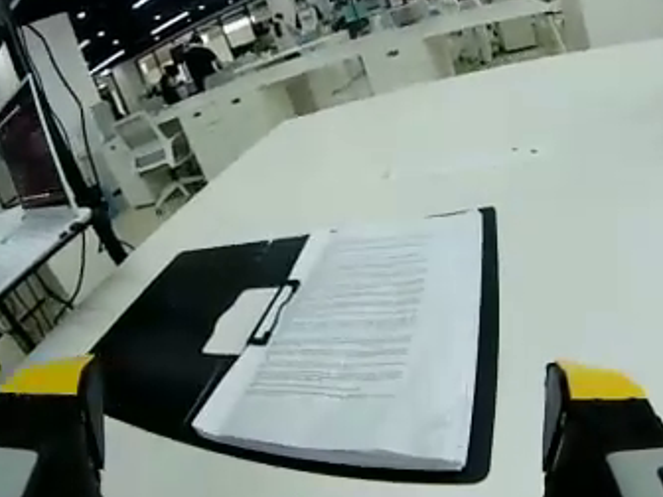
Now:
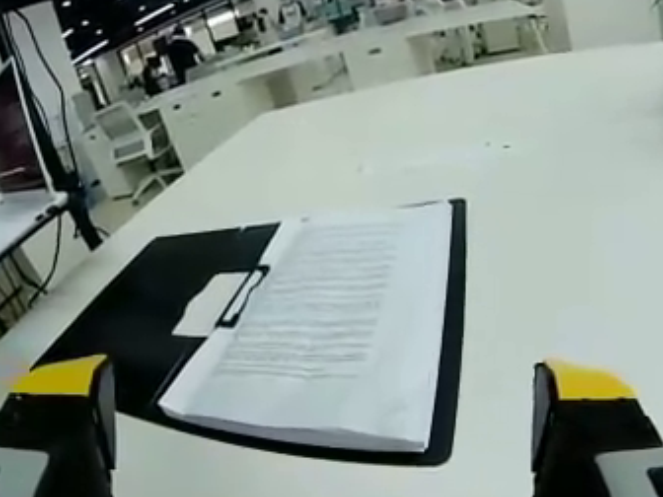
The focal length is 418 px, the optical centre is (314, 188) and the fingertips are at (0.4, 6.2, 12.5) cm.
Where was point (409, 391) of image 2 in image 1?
[446, 409]
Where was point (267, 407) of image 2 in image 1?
[302, 427]
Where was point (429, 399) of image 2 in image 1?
[466, 416]
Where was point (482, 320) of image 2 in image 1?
[516, 333]
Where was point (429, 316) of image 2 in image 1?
[463, 331]
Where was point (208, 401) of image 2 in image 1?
[242, 421]
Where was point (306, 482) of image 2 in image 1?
out of view
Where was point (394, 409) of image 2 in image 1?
[432, 428]
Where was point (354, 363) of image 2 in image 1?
[390, 382]
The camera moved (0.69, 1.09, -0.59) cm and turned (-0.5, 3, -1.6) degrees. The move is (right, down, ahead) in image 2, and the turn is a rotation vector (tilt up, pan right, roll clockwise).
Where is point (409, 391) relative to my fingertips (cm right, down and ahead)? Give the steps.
In image 1: (446, 409)
Lens distortion: too large to triangulate
Depth by eye ~ 24.8 cm
Right of the camera ~ 6.3 cm
Down from the camera ~ 13.5 cm
Offset = (right, down, depth) - fingertips = (6.3, 13.5, 24.8) - (0.4, 6.2, 12.5) = (5.9, 7.3, 12.3) cm
Is that point where the fingertips would close? no
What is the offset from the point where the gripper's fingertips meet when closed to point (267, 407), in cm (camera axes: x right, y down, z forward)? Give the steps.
In image 1: (302, 427)
Lens distortion: too large to triangulate
Depth by eye ~ 27.2 cm
Right of the camera ~ -3.4 cm
Down from the camera ~ 15.9 cm
Offset = (right, down, depth) - fingertips = (-3.4, 15.9, 27.2) - (0.4, 6.2, 12.5) = (-3.8, 9.7, 14.7) cm
Is that point where the fingertips would close? no
